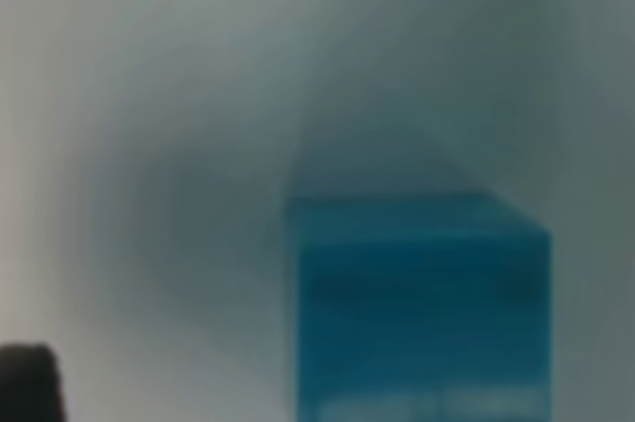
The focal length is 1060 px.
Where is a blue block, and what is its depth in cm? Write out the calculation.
Pixel: (421, 297)
Endpoints: (297, 348), (548, 338)
Size in pixels = sqrt((548 - 297)^2 + (348 - 338)^2) = 251 px
Physical size: about 3.8 cm
Depth = focal length * physical size / size in pixels = 1060 * 3.8 / 251 = 16.0 cm
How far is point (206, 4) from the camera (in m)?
0.189
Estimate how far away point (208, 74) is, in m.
0.189
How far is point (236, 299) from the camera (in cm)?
19.1
